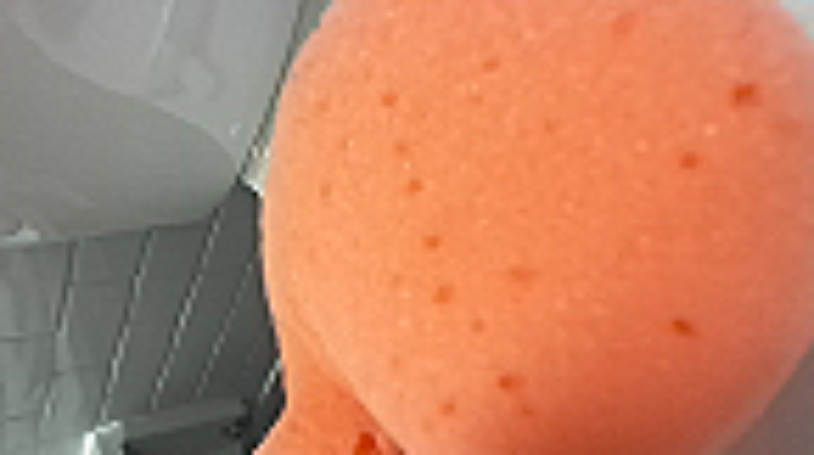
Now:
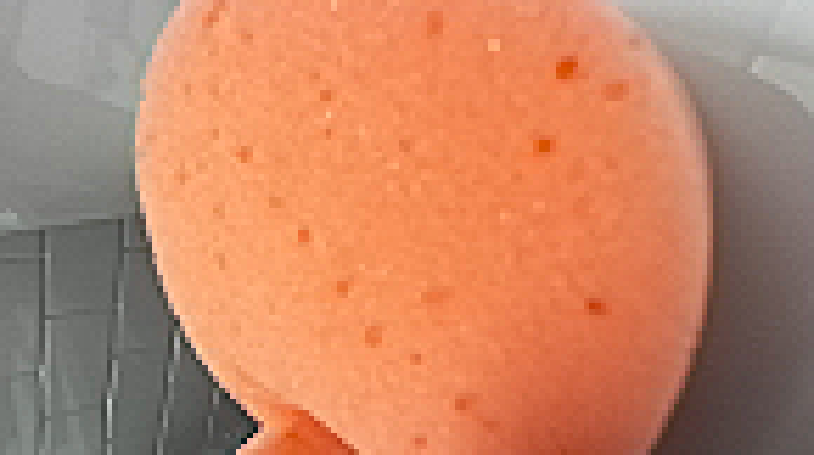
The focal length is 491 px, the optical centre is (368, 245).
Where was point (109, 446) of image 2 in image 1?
[109, 399]
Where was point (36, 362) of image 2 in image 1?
[53, 324]
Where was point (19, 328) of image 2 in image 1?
[43, 294]
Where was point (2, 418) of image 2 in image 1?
[16, 372]
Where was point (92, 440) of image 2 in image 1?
[95, 393]
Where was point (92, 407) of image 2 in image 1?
[100, 364]
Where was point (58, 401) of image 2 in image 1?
[70, 359]
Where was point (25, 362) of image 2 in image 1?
[44, 324]
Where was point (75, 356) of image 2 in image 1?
[91, 320]
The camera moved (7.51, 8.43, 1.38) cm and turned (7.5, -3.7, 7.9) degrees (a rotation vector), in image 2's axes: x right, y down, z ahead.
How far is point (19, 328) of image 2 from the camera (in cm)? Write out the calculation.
In image 1: (43, 294)
Lens distortion: small
Corrected for the turn = (43, 294) rotated by (-7.5, 3.7, -7.9) degrees = (93, 399)
Parallax in x = 93 - 19 = 74 px
Pixels from centre = 93 - 368 = -275 px
Depth = (focal length × move right - pixels from centre × move ahead) / parallax = (491 × 7.51 - (-275) × 1.38) / 74 = (3687.41 - (-379.5)) / 74 = 4066.91 / 74 = 55.0 cm
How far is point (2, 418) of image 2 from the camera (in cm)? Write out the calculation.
In image 1: (16, 372)
Lens distortion: small
Corrected for the turn = (16, 372) rotated by (-7.5, 3.7, -7.9) degrees = (71, 482)
Parallax in x = 71 - 2 = 69 px
Pixels from centre = 71 - 368 = -297 px
Depth = (focal length × move right - pixels from centre × move ahead) / parallax = (491 × 7.51 - (-297) × 1.38) / 69 = (3687.41 - (-409.86)) / 69 = 4097.27 / 69 = 59.4 cm
